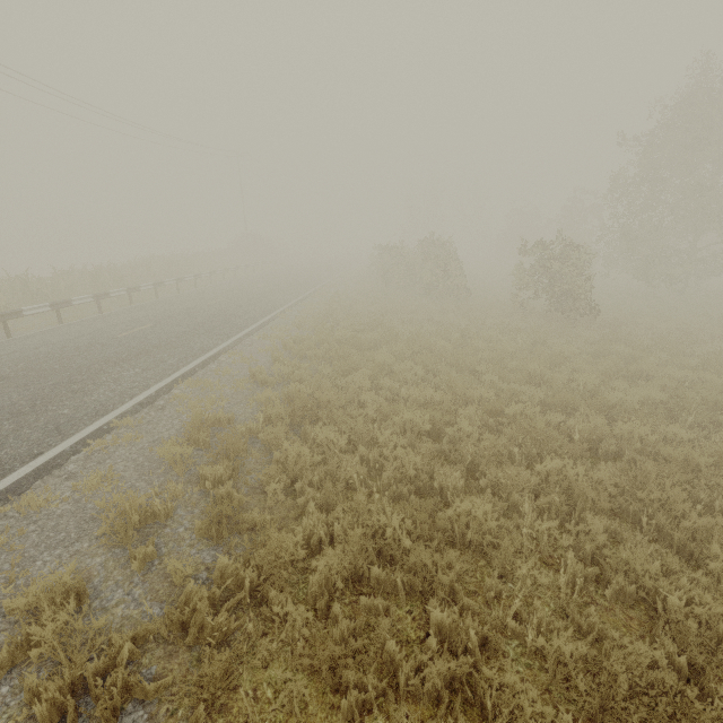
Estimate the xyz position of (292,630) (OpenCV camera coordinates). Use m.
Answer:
(-0.68, 2.64, 3.54)

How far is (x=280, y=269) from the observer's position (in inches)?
1375

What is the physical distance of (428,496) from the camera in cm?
547

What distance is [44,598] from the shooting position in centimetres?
332

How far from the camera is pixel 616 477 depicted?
5660 mm

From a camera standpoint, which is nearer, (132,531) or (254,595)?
(254,595)

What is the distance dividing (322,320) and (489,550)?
1158 cm

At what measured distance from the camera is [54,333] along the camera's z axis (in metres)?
12.4

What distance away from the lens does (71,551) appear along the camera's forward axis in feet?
14.0

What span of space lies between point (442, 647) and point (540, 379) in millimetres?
7310

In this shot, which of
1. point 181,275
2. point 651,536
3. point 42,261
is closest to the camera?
point 651,536

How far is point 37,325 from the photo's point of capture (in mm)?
14289

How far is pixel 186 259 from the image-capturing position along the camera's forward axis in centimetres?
3094

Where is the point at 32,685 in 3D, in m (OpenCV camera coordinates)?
(-2.58, 2.54, 2.84)

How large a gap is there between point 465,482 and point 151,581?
4.42 m

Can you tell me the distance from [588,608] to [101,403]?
28.9 feet

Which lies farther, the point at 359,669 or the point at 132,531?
the point at 132,531

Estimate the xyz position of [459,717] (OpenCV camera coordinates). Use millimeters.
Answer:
(767, 2796, 2836)

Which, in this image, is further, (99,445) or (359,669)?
(99,445)

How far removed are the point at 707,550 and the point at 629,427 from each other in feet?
7.99

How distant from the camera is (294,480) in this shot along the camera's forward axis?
227 inches

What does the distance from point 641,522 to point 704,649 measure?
1896mm

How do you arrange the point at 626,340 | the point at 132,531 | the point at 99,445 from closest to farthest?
1. the point at 132,531
2. the point at 99,445
3. the point at 626,340
